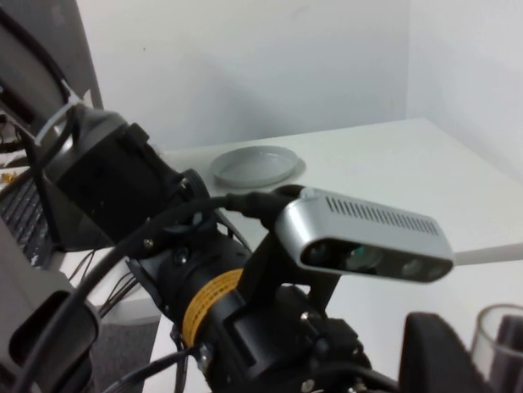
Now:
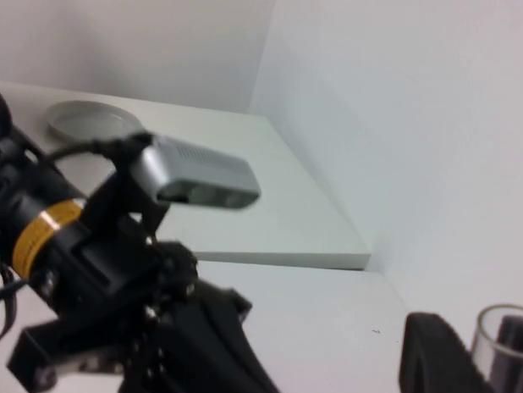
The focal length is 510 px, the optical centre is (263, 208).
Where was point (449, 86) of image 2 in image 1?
out of view
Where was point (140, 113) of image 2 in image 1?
[295, 146]
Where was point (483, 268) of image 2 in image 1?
out of view
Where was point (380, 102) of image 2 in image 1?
out of view
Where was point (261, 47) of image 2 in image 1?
[404, 48]
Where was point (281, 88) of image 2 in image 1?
[434, 81]
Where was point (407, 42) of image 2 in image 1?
out of view
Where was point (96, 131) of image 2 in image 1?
[256, 173]
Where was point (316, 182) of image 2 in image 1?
[499, 168]
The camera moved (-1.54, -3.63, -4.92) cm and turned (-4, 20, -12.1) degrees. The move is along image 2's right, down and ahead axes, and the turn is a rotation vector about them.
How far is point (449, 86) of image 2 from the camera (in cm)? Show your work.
In image 1: out of view, so can't triangulate
Depth by eye ≈ 79.0 cm
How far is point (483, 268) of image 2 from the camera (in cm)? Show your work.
In image 1: out of view, so can't triangulate
Depth by eye ≈ 70.0 cm
